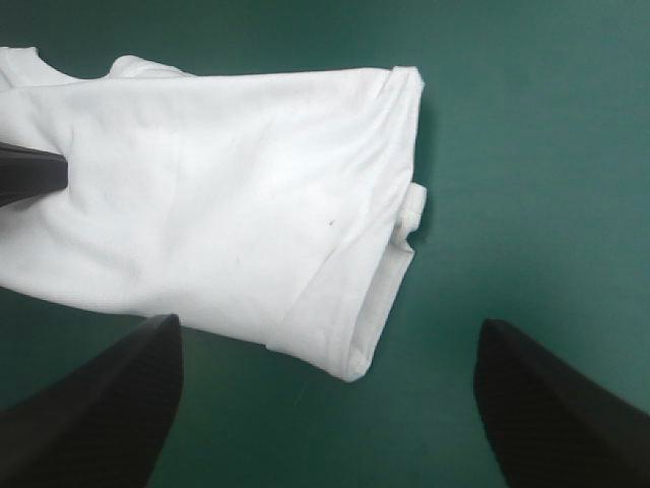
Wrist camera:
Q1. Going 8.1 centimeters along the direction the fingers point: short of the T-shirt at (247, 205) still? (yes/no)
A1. yes

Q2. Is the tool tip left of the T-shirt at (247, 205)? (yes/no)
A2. no

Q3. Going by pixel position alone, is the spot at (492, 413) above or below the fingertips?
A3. below

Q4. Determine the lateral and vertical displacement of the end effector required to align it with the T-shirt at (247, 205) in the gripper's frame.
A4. left 4.6 centimeters, down 2.1 centimeters

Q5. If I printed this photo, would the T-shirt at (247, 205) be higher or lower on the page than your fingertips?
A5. higher

